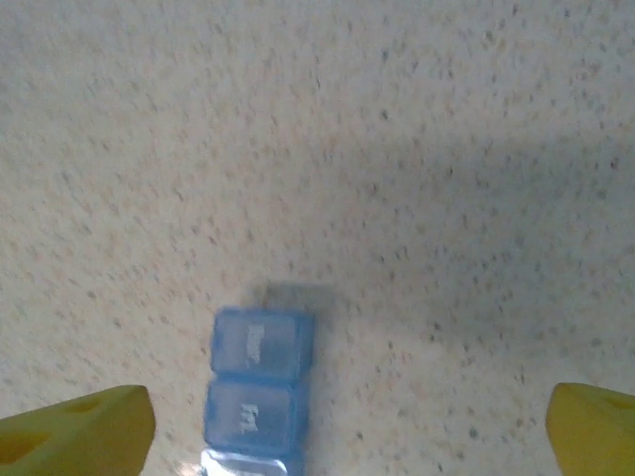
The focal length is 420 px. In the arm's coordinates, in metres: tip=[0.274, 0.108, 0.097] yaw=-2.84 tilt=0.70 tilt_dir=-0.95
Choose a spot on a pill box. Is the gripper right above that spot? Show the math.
Pill box: pixel (257, 401)
Spot straight below the gripper: (400, 372)
Gap right in the image ≈ -0.055 m
Gap up in the image ≈ -0.011 m
Image right, in the arm's axes = (cos(yaw), sin(yaw)) = (cos(-2.84), sin(-2.84)) = (-0.955, -0.297)
Image up, in the arm's axes = (-sin(yaw), cos(yaw)) = (0.297, -0.955)
Move = gap right × image right + gap up × image up = -0.055 × (-0.955, -0.297) + (-0.011) × (0.297, -0.955) = (0.049, 0.027) m
New position = tip + move = (0.274, 0.108) + (0.049, 0.027) = (0.323, 0.135) m
Length of the move = √(0.049² + 0.027²) = 0.056 m
Lined up (within 0.02 m)? 0.056 ≥ 0.02, so no
